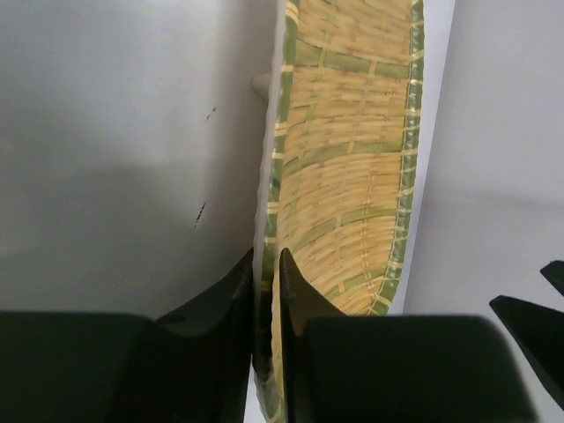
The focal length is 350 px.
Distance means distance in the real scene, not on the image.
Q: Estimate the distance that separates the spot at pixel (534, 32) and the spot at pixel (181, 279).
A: Best guess: 42.6 cm.
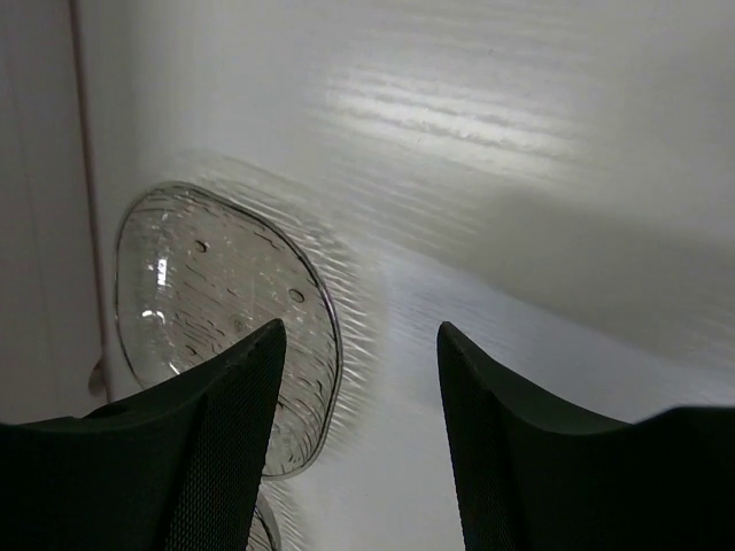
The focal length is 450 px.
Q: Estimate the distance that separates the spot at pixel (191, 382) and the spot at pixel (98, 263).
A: Best guess: 22.9 cm.
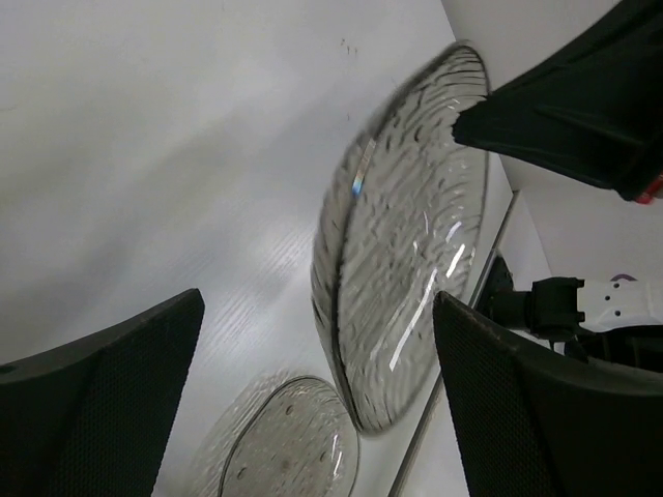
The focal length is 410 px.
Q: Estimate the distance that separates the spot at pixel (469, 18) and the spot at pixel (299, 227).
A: Best guess: 52.2 cm.
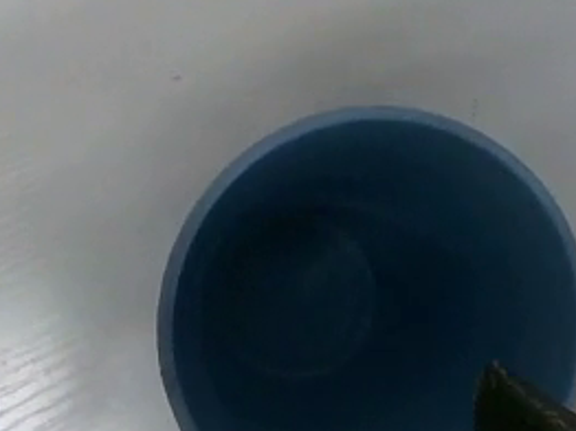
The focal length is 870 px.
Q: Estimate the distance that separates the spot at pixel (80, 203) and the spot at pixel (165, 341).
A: Best guess: 13.4 cm.
